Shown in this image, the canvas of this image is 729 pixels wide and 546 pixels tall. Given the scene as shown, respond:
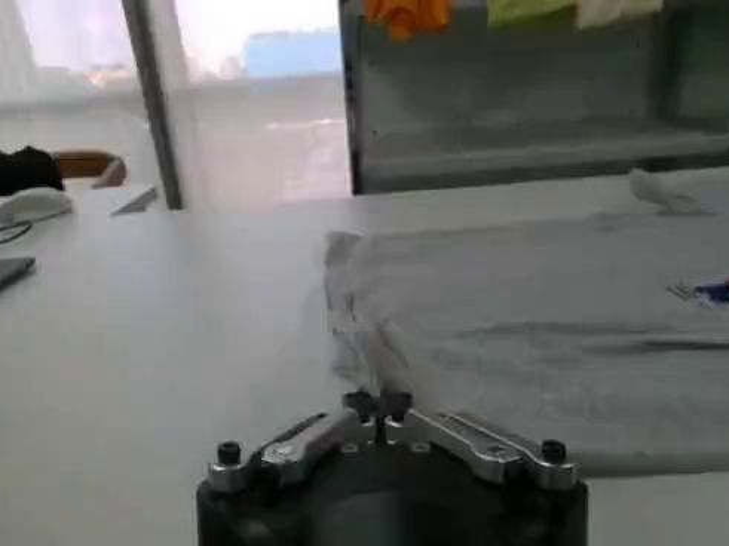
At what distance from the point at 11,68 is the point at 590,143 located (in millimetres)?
1921

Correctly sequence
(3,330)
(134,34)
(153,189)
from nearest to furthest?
(3,330), (153,189), (134,34)

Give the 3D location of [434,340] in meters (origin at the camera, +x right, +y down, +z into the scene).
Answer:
(0.043, 0.042, 0.304)

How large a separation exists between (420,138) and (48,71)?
1.357m

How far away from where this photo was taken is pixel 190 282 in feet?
1.442

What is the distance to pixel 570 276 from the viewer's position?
39.5 cm

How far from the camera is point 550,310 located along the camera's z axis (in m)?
0.331

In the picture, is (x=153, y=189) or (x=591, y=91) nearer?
(x=153, y=189)

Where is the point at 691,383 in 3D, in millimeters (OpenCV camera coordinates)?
(165, 56, 252)

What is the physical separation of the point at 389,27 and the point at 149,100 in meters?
1.026

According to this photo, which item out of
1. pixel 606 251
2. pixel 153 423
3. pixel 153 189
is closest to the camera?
pixel 153 423

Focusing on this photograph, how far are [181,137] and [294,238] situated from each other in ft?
4.783

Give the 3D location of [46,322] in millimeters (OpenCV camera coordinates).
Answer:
(-258, 40, 385)

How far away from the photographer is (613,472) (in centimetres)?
21.1

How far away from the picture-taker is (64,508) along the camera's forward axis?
212 mm

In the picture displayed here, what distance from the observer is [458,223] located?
1.780 ft

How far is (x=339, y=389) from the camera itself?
0.281 meters

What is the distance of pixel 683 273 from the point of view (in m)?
0.381

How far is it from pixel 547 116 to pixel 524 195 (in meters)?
1.071

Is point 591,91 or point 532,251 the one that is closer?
point 532,251

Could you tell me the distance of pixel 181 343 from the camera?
1.121ft

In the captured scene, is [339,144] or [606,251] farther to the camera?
[339,144]

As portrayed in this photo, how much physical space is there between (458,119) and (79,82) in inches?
52.75
